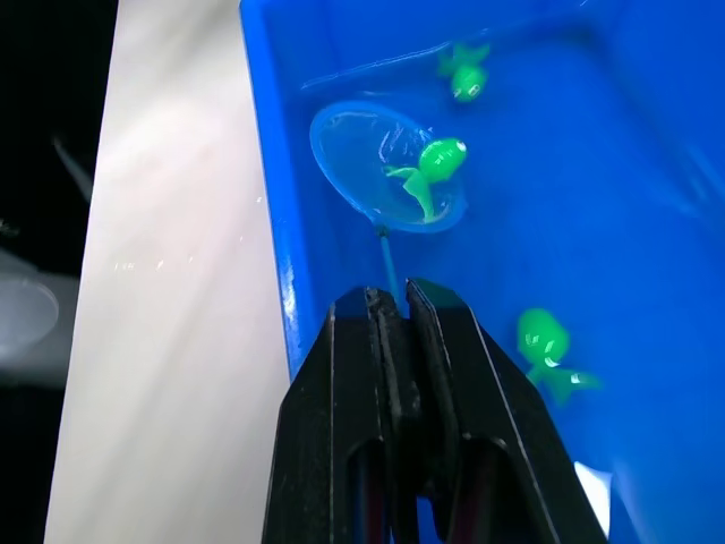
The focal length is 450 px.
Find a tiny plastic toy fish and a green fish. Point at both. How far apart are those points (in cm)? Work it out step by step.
Tiny plastic toy fish: at (542, 337), depth: about 16.6 cm
Green fish: at (442, 158), depth: about 19.0 cm
Offset in the image plane: about 8.0 cm
Depth offset = 19.0 - 16.6 = 2.4 cm
Total distance = sqrt(offset in the image plane^2 + depth offset^2) = sqrt(8.0^2 + 2.4^2) = 8.4 cm
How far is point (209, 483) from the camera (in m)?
0.19
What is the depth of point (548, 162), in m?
0.21
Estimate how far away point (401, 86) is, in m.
0.24
